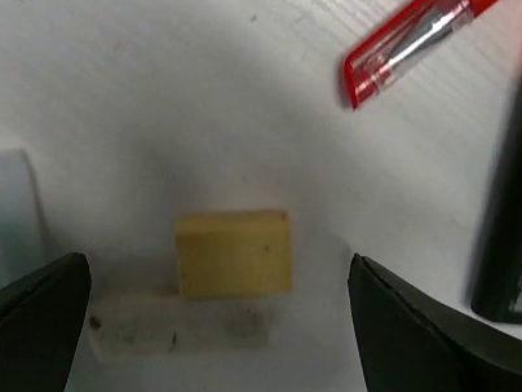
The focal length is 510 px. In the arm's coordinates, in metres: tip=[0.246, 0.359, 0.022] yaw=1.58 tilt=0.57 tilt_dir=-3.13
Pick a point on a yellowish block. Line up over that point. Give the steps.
Yellowish block: at (233, 254)
Spot straight below the gripper: (217, 268)
Gap right in the image ≈ 0.004 m
Gap up in the image ≈ 0.007 m
Image right, in the arm's axes = (cos(yaw), sin(yaw)) = (cos(1.58), sin(1.58)) = (-0.009, 1.000)
Image up, in the arm's axes = (-sin(yaw), cos(yaw)) = (-1.000, -0.009)
Move = gap right · image right + gap up · image up = 0.004 · (-0.009, 1.000) + 0.007 · (-1.000, -0.009) = (-0.007, 0.004) m
Target = tip + move = (0.246, 0.359) + (-0.007, 0.004) = (0.239, 0.363) m
Length of the move = √((-0.007)² + 0.004²) = 0.008 m
Already lined up (within 0.02 m)? 0.008 < 0.02, so yes
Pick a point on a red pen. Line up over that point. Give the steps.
Red pen: at (446, 17)
Spot straight below the gripper: (217, 268)
Gap right in the image ≈ 0.057 m
Gap up in the image ≈ 0.069 m
Image right, in the arm's axes = (cos(yaw), sin(yaw)) = (cos(1.58), sin(1.58)) = (-0.009, 1.000)
Image up, in the arm's axes = (-sin(yaw), cos(yaw)) = (-1.000, -0.009)
Move = gap right · image right + gap up · image up = 0.057 · (-0.009, 1.000) + 0.069 · (-1.000, -0.009) = (-0.070, 0.056) m
Target = tip + move = (0.246, 0.359) + (-0.070, 0.056) = (0.176, 0.415) m
Length of the move = √((-0.070)² + 0.056²) = 0.090 m
Already lined up (within 0.02 m)? 0.090 ≥ 0.02, so no
